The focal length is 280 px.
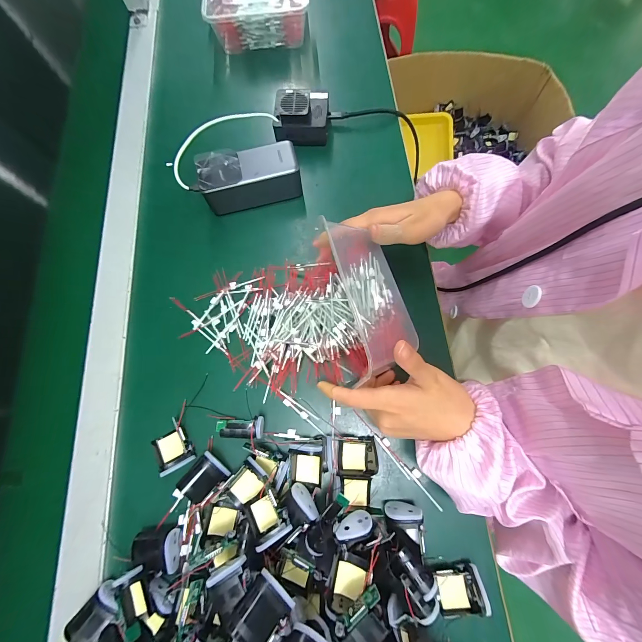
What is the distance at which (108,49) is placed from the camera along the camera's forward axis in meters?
0.778

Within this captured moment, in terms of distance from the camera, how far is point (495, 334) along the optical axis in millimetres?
302

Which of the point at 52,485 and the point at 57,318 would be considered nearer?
the point at 52,485

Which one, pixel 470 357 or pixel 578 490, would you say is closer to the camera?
pixel 578 490

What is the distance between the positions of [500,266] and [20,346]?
1139 mm

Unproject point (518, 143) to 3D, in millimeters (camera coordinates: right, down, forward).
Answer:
(729, -656, 1041)

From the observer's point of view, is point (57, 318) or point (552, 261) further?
point (57, 318)

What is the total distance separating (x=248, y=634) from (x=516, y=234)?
1.342 feet

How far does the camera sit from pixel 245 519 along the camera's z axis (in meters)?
0.277

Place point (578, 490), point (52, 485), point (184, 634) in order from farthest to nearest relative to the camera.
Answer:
point (52, 485) → point (184, 634) → point (578, 490)

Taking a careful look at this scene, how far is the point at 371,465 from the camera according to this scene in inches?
11.65

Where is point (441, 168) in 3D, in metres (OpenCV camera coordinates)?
(0.136, -0.172, 0.319)

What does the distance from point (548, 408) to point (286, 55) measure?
0.633 metres

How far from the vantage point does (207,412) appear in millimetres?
329

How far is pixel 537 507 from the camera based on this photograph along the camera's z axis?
0.241m

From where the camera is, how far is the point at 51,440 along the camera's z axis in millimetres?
769

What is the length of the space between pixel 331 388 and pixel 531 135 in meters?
1.277

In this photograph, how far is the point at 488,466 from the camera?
0.228m

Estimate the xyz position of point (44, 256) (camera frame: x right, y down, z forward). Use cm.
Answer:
(-79.0, -18.4, 80.6)

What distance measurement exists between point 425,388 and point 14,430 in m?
1.023

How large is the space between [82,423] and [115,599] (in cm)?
17.5

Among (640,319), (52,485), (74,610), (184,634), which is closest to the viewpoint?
(640,319)

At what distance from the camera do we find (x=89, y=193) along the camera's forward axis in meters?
0.909
